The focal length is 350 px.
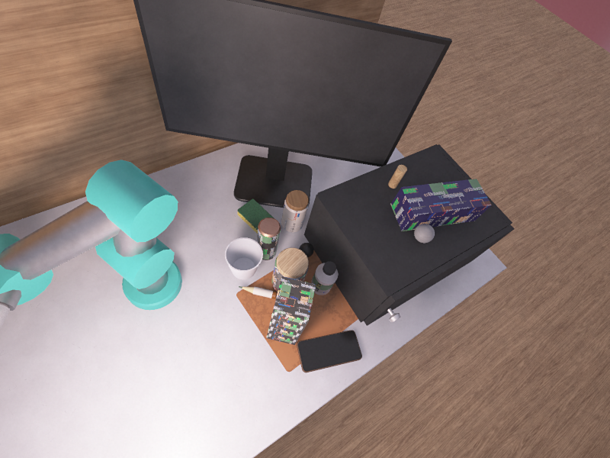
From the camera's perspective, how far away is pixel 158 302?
793 millimetres

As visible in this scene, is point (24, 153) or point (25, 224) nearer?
point (24, 153)

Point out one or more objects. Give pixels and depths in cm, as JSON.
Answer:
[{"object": "bottle", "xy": [325, 278], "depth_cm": 82.3}, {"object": "monitor", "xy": [285, 84], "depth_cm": 75.2}, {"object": "box", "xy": [439, 204], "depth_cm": 76.7}, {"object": "cup", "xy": [243, 257], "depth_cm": 91.2}]

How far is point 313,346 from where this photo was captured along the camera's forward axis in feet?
2.70

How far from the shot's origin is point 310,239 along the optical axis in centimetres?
94.8

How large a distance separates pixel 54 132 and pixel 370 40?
696mm

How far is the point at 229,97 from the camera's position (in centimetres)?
79.2

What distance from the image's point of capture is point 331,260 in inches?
34.87

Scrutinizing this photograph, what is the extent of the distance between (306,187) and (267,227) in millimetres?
276

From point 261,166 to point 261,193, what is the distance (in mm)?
102

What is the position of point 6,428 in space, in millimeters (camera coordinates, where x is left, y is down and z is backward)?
(566, 378, -668)

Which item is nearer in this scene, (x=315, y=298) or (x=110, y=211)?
(x=110, y=211)

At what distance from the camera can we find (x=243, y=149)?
3.604 ft

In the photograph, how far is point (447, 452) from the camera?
1.61 m

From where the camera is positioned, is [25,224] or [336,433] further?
[336,433]

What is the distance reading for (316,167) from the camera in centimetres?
110.8

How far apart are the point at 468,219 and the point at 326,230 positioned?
0.34m

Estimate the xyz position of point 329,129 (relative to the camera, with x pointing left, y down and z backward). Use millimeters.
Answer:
(-60, -240, -849)
